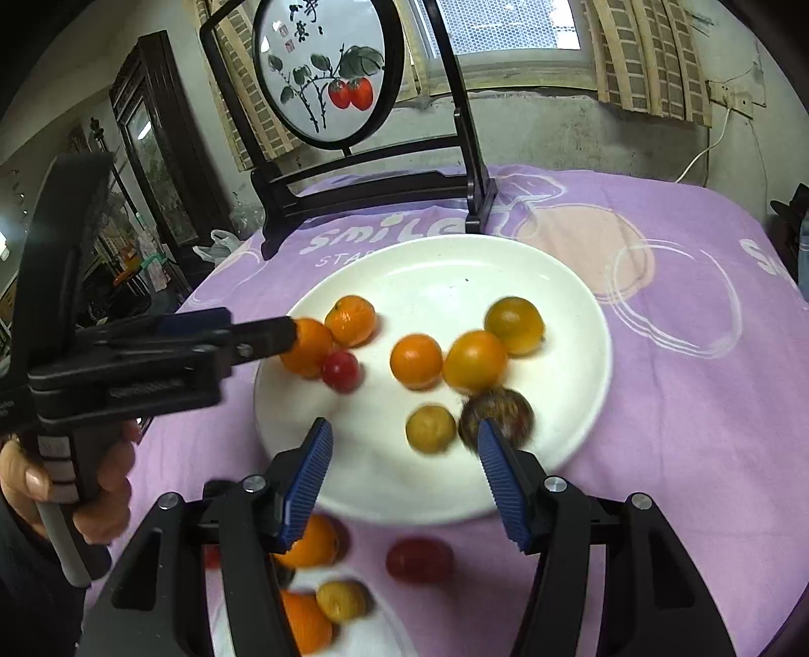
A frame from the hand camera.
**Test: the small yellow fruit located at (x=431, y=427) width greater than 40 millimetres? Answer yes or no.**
no

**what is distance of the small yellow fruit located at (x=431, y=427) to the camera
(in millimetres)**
Roughly 165 millimetres from the viewpoint.

